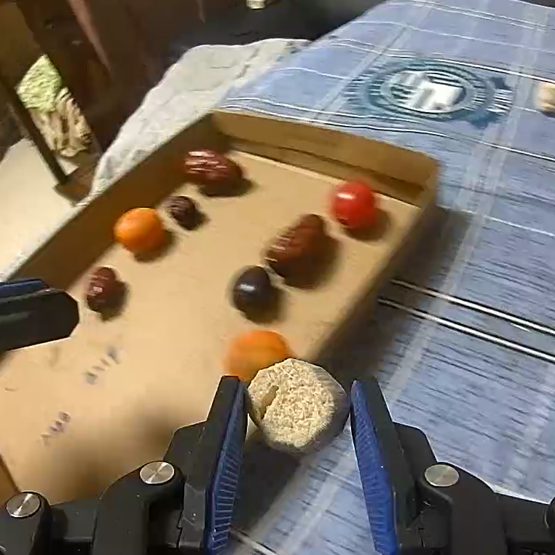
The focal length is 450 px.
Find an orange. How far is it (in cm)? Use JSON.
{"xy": [253, 351], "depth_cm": 19.6}
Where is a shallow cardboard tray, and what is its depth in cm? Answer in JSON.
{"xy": [60, 419], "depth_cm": 21.7}
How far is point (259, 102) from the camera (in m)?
0.40
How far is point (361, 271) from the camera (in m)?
0.25
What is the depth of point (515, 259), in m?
0.23
